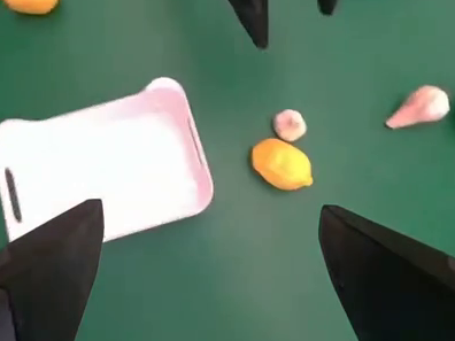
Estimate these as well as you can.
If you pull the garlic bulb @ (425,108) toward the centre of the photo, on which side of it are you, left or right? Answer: left
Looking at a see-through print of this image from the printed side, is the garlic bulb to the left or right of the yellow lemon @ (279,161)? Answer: right
